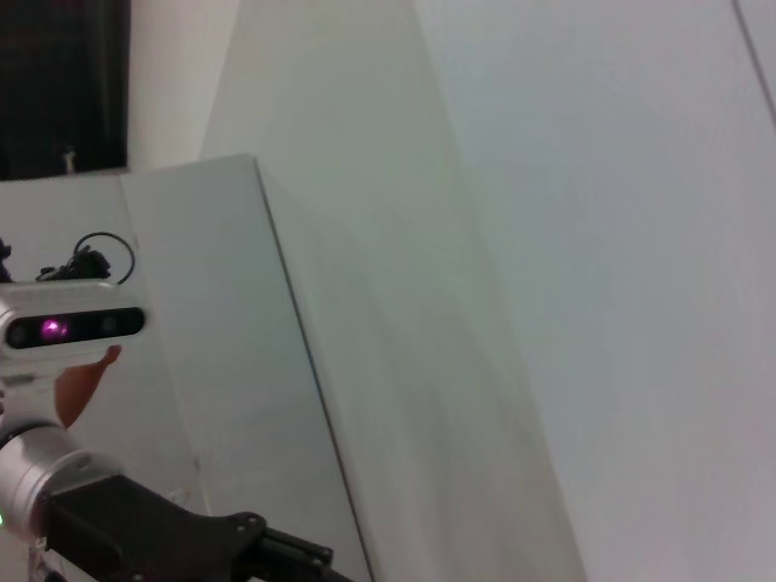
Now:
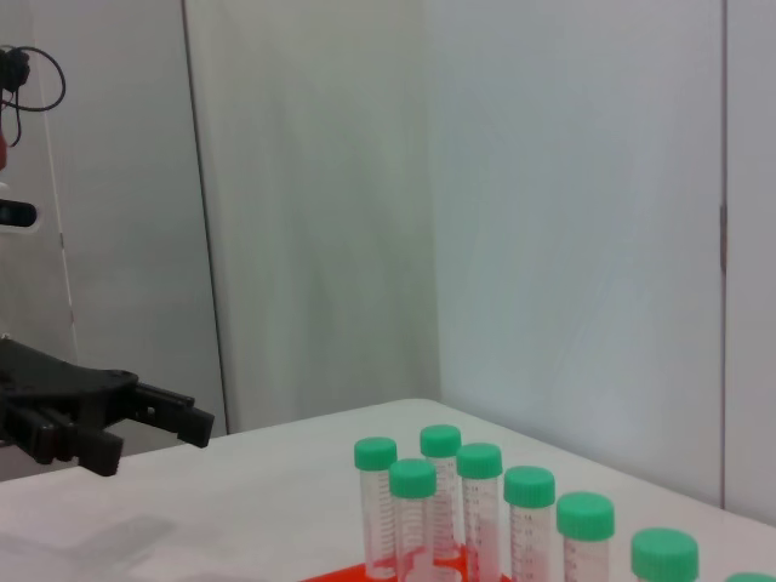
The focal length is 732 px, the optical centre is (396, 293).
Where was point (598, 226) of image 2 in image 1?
[727, 411]
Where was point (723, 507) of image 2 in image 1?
out of view
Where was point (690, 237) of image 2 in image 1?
out of view
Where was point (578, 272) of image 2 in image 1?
[721, 464]
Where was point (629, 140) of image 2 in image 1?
[734, 313]
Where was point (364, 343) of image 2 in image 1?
[507, 542]
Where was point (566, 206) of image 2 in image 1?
[684, 390]
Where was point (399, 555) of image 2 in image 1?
out of view
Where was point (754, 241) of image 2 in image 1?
out of view
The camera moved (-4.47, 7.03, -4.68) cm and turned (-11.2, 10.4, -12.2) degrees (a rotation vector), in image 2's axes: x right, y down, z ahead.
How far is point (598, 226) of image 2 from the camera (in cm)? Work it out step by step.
In image 1: (727, 411)
Lens distortion: small
Without the rotation = (727, 411) rotated by (11.2, -10.4, 12.2) degrees = (559, 313)
Parallax in y = 313 − 226 = 87 px
Pixels from centre = 313 − 293 = 20 px
Depth = (focal length × move down − pixels from centre × move ahead) ÷ parallax = (732 × 7.03 − 20 × (-4.68)) ÷ 87 = (5145.96 − (-93.6)) ÷ 87 = 5239.56 ÷ 87 = 60.2 cm
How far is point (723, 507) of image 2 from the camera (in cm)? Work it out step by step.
In image 1: out of view, so can't triangulate
Depth by eye ≈ 55.8 cm
